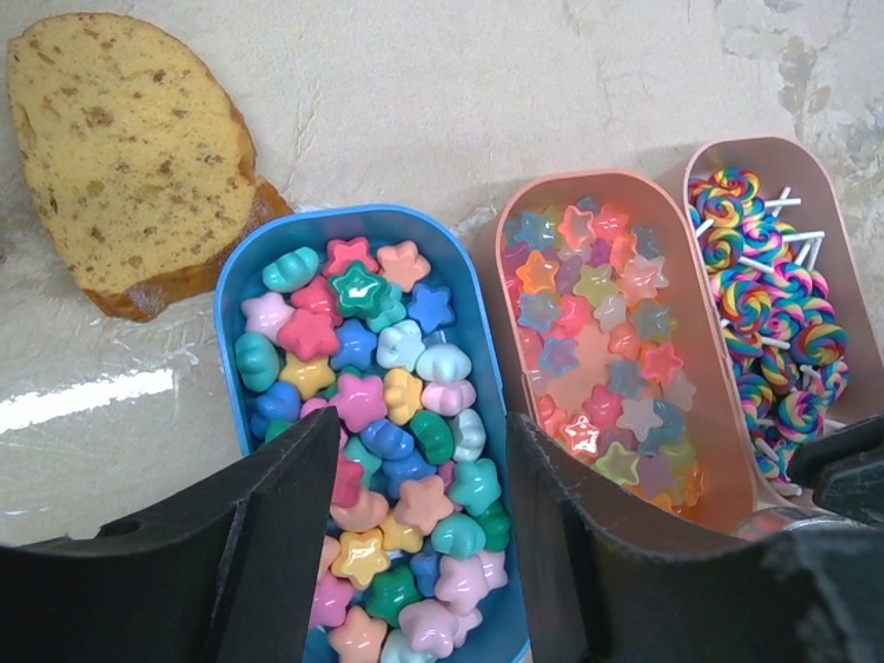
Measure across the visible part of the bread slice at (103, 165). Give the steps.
Physical size ≈ 8.2 cm
Endpoints: (34, 202), (230, 99)
Apparent size = √((230 - 34)² + (202 - 99)²) = 221 px
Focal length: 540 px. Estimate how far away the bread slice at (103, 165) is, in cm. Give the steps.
Distance = focal length · physical size / apparent size = 540 · 8.2 / 221 = 20.0 cm
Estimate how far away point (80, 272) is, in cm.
19.6
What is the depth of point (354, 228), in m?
0.224
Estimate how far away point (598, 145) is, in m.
0.298
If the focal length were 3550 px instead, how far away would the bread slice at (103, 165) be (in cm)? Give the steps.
Distance = focal length · physical size / apparent size = 3550 · 8.2 / 221 = 131.7 cm
